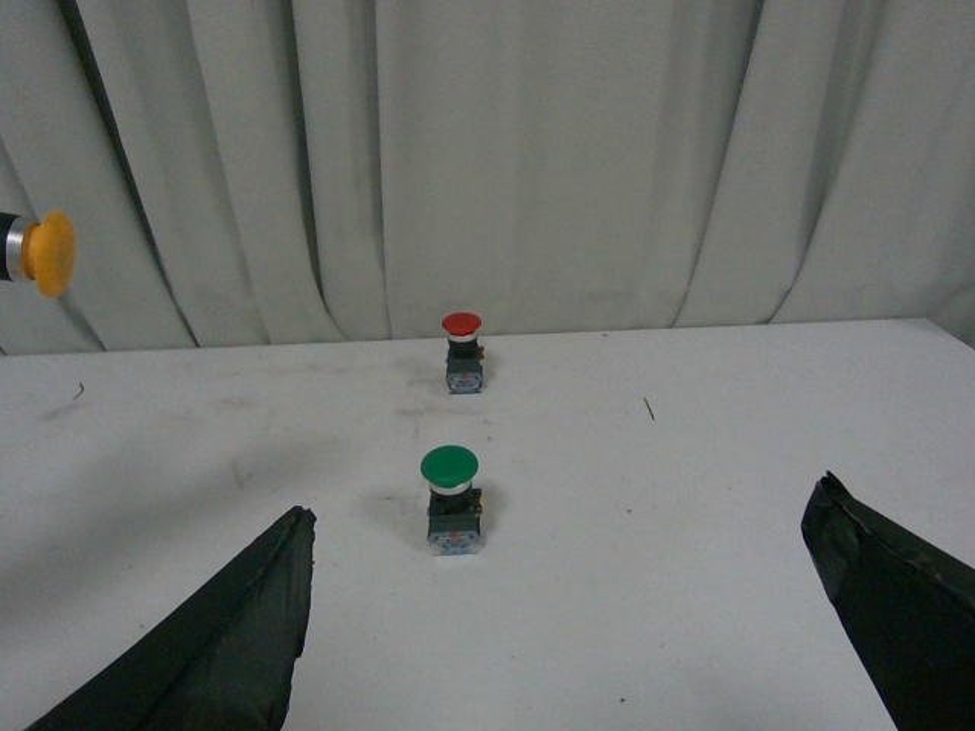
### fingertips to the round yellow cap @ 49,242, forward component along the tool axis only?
0.192 meters in the pointing direction.

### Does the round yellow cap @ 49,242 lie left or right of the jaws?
left

